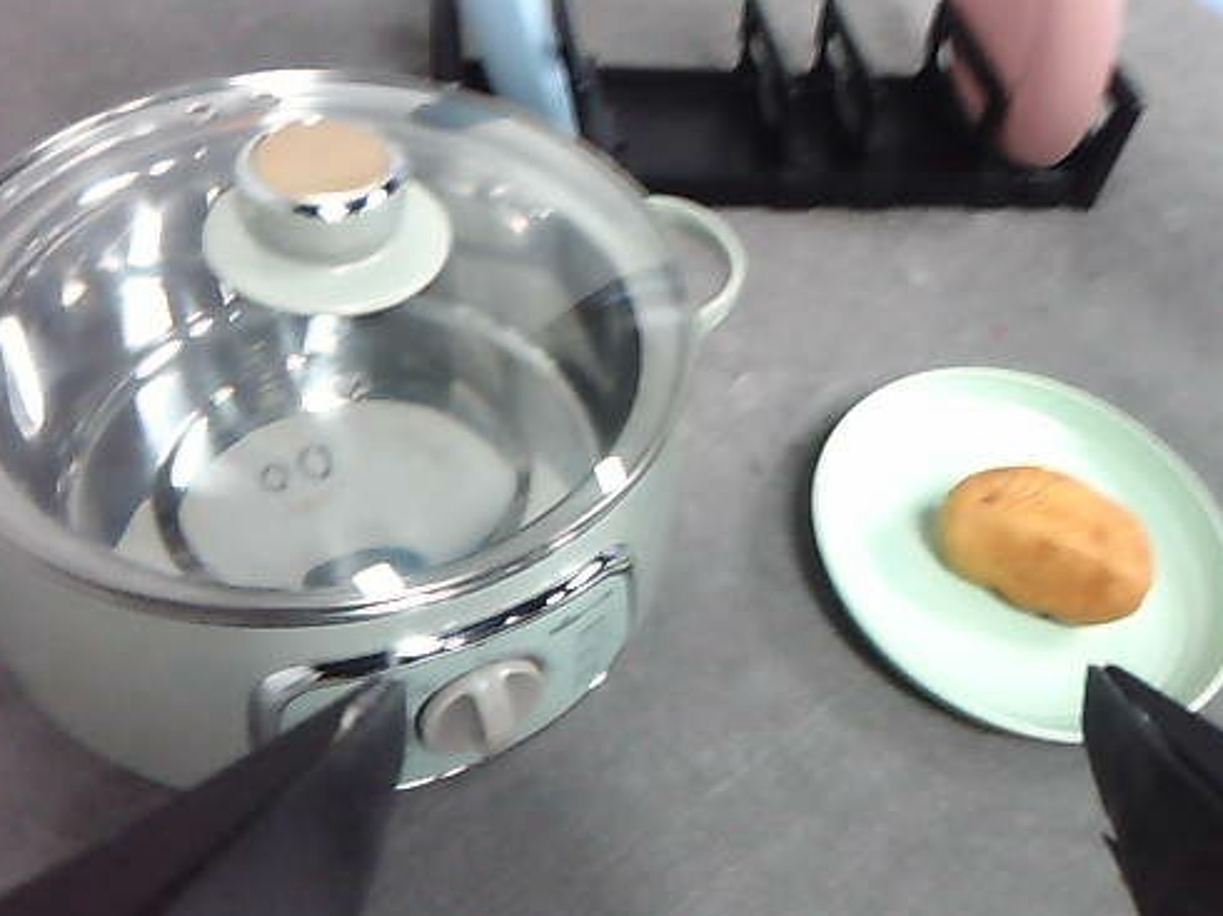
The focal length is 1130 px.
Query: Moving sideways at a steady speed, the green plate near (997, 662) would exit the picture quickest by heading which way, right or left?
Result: right
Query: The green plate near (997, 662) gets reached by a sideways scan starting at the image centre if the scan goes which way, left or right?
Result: right
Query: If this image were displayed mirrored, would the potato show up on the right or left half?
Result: left
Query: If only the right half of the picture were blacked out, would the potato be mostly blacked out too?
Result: yes
